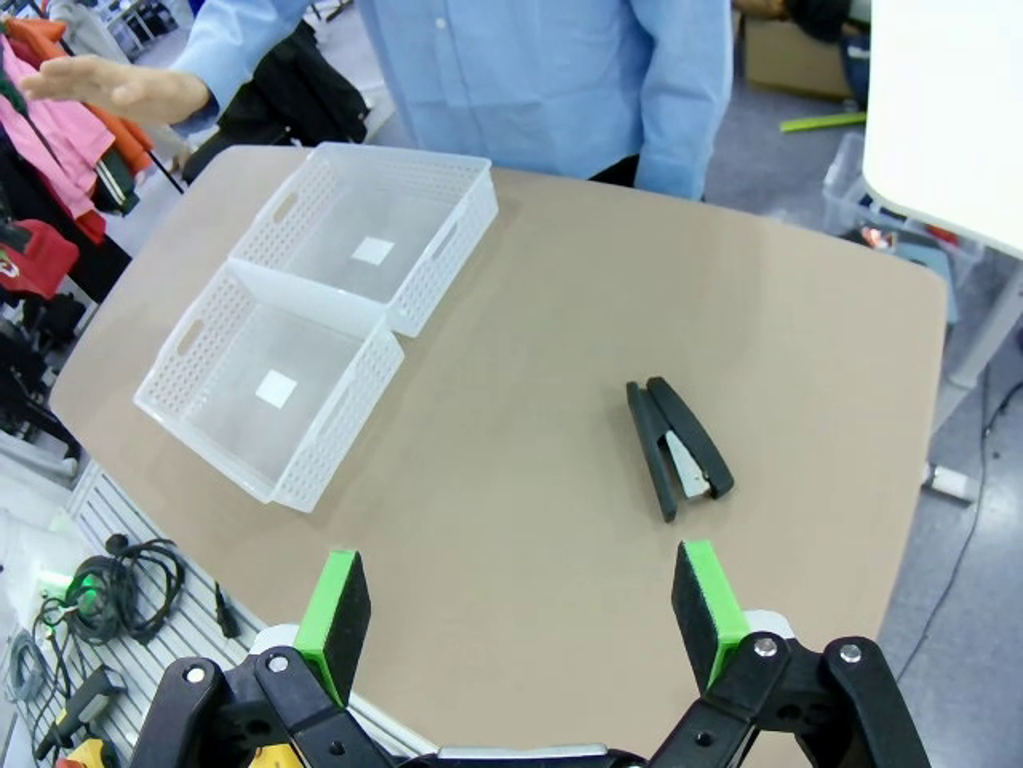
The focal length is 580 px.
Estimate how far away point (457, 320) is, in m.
0.608
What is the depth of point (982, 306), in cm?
134.0
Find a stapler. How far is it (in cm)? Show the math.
Pixel: (675, 447)
Edges: (642, 453), (706, 432)
Apparent size = sqrt((706 - 642)^2 + (453 - 432)^2) = 67 px
Real size: about 5.5 cm
Distance = focal length * real size / apparent size = 580 * 5.5 / 67 = 47.6 cm
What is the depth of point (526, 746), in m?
0.399
